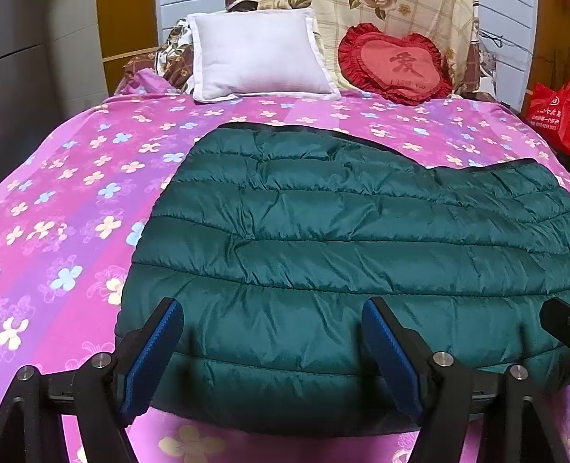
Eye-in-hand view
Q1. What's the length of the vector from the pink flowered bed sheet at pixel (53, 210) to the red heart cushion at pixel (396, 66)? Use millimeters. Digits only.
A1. 1068

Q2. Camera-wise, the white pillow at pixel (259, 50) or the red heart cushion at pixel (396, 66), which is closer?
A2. white pillow

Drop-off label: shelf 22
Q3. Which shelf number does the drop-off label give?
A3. Shelf 22

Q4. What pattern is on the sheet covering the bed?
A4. Small flowers

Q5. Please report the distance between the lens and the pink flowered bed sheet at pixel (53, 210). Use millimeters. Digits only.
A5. 331

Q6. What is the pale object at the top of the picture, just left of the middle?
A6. It is a white pillow.

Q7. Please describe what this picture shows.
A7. A dark green quilted item lies on a pink flowered bed sheet, with a white pillow and a red heart-shaped cushion behind it and black and blue gripper fingers in the foreground.

